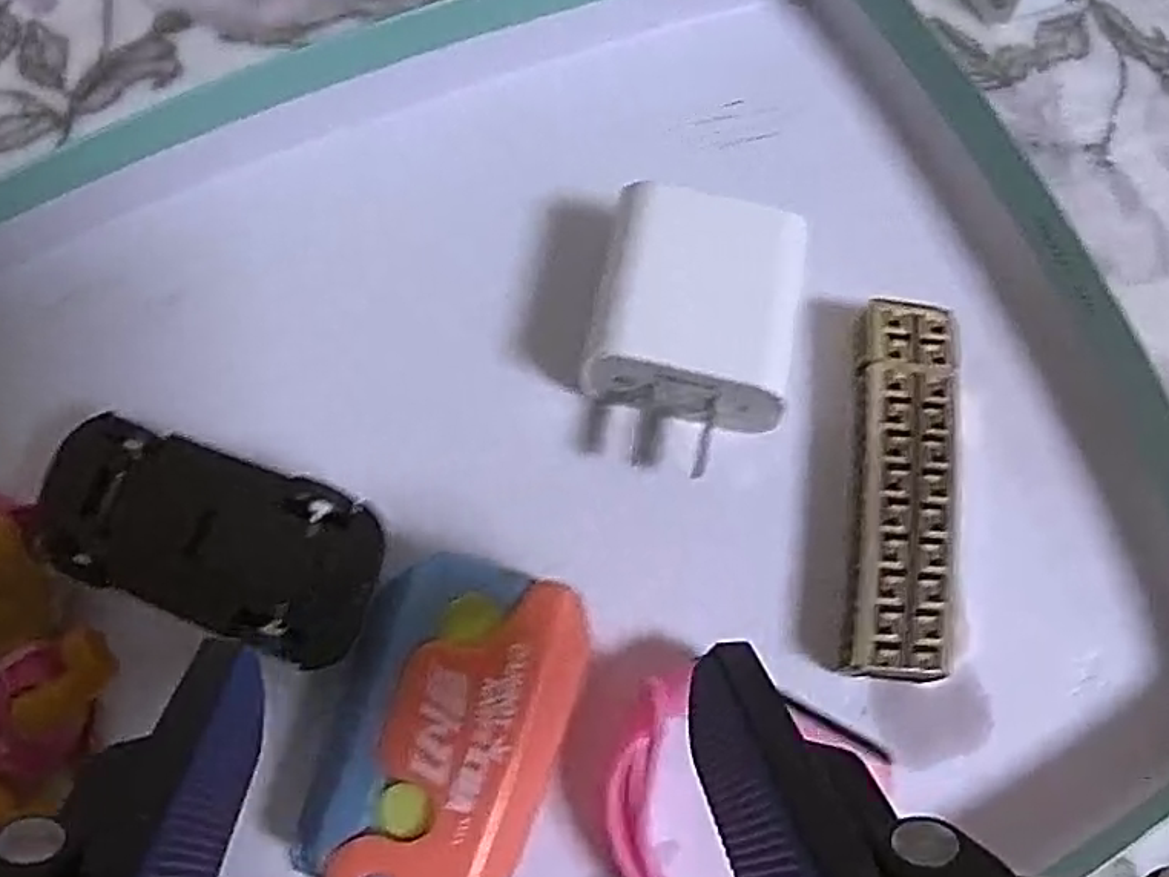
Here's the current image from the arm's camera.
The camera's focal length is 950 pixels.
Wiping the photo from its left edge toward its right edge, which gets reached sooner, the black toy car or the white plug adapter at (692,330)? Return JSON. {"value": "the black toy car"}
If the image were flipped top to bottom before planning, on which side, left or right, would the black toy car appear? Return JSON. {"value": "left"}
